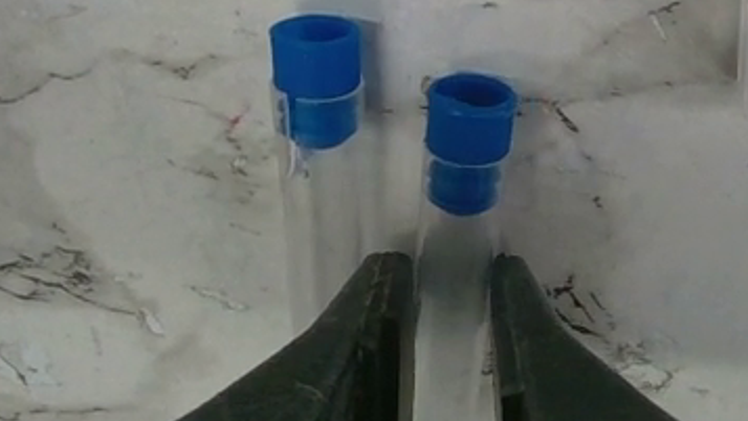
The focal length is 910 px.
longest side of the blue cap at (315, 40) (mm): 19
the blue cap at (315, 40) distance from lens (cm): 13
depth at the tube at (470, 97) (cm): 13
